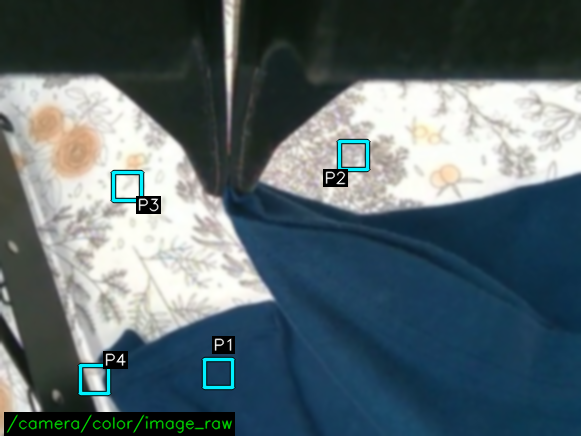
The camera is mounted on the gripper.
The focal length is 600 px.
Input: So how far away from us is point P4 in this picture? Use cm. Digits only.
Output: 33.9
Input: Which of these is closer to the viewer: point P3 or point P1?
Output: point P1
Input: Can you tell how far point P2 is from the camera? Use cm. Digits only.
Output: 34.5
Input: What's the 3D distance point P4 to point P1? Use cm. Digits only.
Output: 8.9
